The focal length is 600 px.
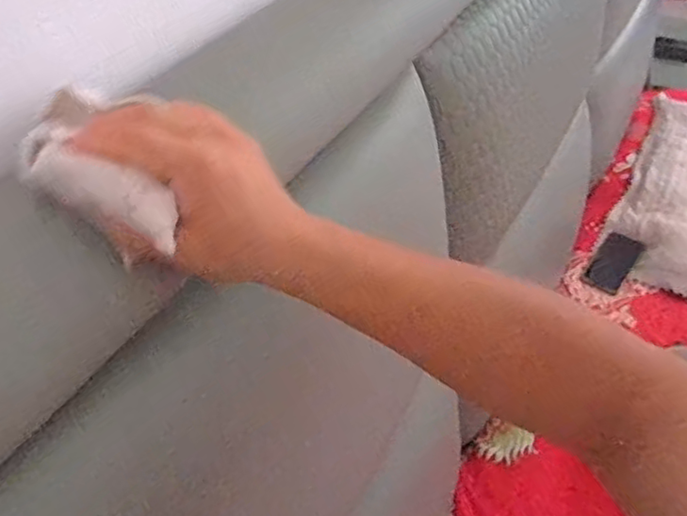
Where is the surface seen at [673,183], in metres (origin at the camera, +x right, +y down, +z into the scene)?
(0.723, -0.170, 1.353)

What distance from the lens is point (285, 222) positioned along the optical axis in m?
0.326

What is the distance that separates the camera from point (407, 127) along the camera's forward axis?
60.4 centimetres

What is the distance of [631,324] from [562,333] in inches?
37.35

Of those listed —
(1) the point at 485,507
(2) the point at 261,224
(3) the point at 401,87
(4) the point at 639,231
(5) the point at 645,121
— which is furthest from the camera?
(5) the point at 645,121

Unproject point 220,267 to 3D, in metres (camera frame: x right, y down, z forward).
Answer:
(-0.063, 0.004, 0.311)

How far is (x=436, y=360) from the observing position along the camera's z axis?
356 mm

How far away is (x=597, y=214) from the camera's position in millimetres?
1356

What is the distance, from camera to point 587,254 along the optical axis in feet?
4.317

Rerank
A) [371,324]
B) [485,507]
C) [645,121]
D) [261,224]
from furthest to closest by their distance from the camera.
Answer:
[645,121] > [485,507] > [371,324] > [261,224]

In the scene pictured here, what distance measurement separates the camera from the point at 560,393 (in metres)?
0.341

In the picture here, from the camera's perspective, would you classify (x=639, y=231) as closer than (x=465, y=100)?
No

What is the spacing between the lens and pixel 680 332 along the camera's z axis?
1.161 m

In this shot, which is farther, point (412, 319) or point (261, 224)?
point (412, 319)

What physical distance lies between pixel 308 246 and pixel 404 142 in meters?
0.313

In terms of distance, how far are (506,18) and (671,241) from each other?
32.38 inches

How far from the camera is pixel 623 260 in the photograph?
4.249ft

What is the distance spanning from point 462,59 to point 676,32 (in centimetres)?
172.6

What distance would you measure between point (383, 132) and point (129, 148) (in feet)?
1.170

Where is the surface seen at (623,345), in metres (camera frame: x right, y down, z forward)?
(0.147, 0.044, 0.334)

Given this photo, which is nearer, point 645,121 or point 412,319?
point 412,319

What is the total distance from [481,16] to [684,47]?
1.474 meters

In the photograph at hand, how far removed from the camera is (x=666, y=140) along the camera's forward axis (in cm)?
149.9
